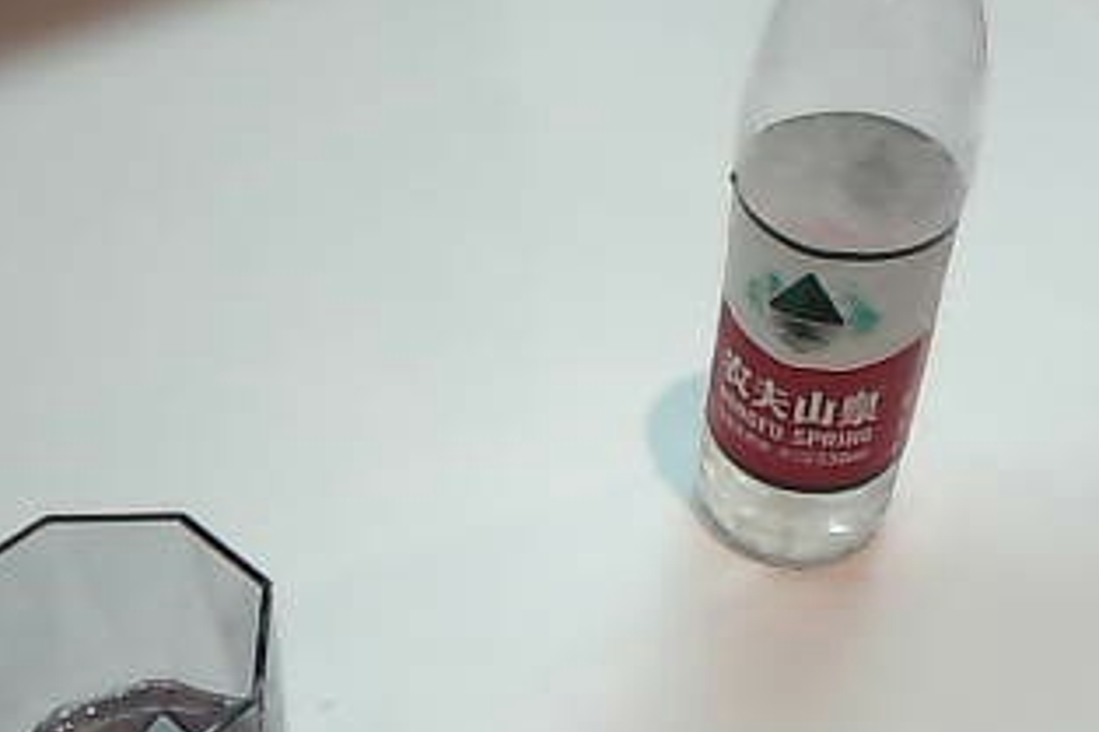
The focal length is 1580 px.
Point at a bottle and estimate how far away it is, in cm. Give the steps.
Position in the image: (855, 138)
Opposite edges: (738, 163), (963, 195)
Apparent span = √((963 - 738)² + (195 - 163)²) = 227 px
Real span ≈ 5.9 cm
Distance from the camera = focal length × real span / apparent span = 1580 × 5.9 / 227 = 41.1 cm
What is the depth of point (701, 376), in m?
0.564
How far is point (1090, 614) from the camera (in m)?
0.497
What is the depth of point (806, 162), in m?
0.405
